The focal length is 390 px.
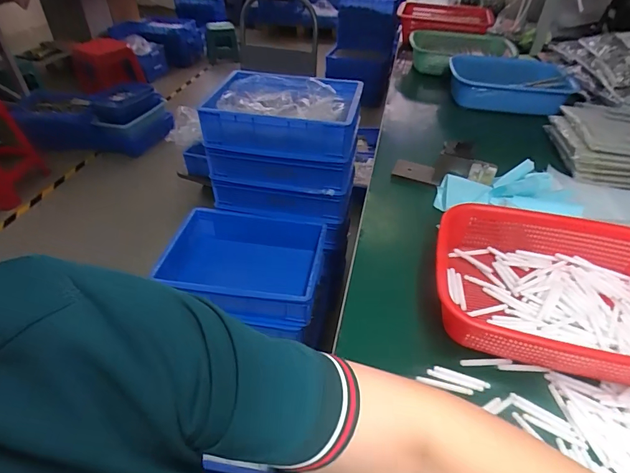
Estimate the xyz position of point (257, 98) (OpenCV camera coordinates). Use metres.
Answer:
(-0.165, -0.395, 1.127)

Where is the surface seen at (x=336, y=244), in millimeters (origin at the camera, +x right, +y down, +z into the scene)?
(66, 24, 1213)

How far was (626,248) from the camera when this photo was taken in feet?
1.642

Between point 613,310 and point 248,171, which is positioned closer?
point 613,310

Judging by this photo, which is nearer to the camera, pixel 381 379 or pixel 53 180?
pixel 381 379

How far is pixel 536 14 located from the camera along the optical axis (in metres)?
1.255

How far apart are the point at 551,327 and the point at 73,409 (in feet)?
1.550

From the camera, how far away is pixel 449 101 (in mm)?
1072

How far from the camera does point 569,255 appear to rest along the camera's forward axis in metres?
0.534

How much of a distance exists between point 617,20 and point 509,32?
0.294 metres

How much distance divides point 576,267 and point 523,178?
19.9 cm

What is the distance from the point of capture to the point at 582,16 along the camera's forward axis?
4.572ft

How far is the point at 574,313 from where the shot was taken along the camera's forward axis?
469mm

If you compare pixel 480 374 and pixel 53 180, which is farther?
pixel 53 180

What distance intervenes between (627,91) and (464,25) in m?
0.568

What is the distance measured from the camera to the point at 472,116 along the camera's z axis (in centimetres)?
100.0

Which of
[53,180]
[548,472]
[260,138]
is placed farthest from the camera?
[53,180]

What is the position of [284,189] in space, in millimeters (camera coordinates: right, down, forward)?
(-85, -133, 1113)

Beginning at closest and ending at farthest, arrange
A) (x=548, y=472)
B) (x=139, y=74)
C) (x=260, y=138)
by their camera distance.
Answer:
(x=548, y=472), (x=260, y=138), (x=139, y=74)

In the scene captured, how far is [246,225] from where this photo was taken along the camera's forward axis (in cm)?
119.0

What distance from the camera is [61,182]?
201.5cm

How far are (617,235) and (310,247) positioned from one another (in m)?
0.797

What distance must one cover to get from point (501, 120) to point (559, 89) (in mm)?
135
